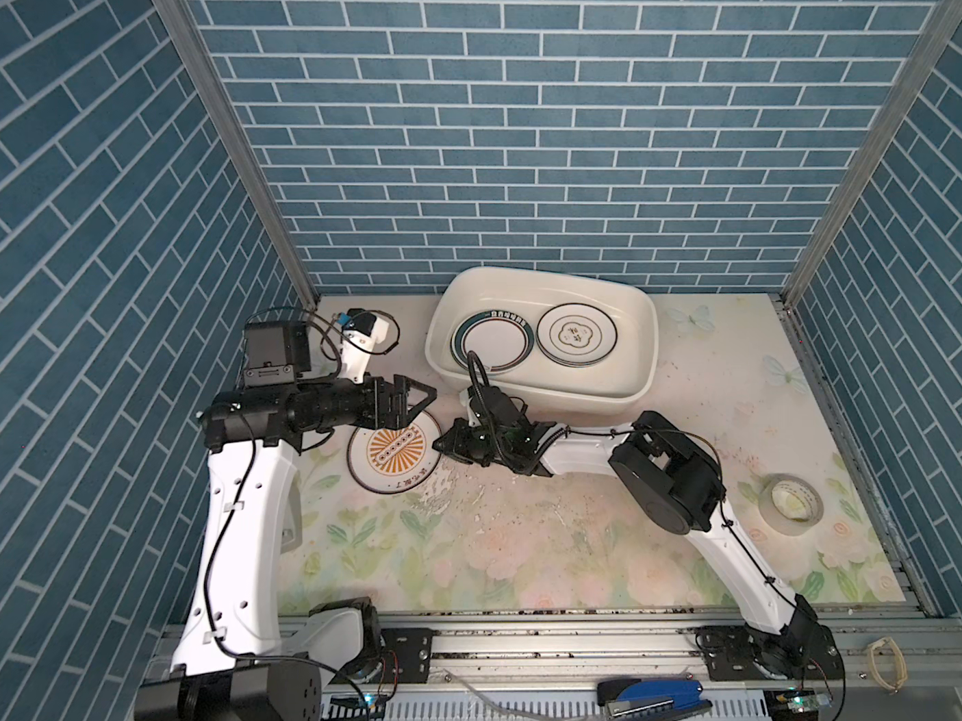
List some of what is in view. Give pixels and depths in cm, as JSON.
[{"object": "rubber band loop", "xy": [878, 641], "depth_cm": 74.5}, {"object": "blue black stapler", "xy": [634, 705], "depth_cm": 69.2}]
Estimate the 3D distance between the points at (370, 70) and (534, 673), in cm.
100.3
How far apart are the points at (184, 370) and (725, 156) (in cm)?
104.4
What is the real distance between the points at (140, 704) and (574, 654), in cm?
57.7
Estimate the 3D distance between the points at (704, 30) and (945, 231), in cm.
50.3
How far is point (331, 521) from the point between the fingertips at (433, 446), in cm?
21.4
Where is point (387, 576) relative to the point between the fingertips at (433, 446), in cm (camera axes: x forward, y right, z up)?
-13.2, -4.8, -18.6
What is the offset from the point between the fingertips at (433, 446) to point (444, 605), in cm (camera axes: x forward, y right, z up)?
-15.7, 4.8, -22.0
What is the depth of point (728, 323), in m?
1.212
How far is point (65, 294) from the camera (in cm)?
60.7
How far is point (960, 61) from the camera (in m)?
0.783
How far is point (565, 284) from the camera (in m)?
1.152
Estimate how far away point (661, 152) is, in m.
0.977
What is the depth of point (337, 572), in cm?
83.6
